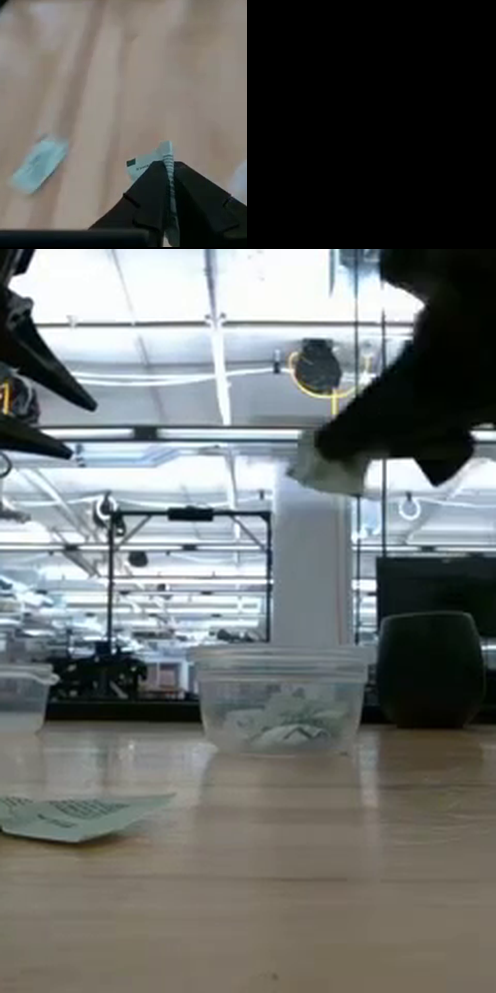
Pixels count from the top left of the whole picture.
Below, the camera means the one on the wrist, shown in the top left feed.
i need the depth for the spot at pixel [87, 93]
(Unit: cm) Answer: 33.7 cm.
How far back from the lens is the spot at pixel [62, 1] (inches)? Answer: 19.2 in.
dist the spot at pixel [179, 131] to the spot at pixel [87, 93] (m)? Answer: 0.121 m.
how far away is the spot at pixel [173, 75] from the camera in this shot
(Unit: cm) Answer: 34.0 cm.
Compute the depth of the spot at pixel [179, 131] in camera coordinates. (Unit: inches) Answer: 11.3 in.
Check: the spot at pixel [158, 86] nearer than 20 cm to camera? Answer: No.
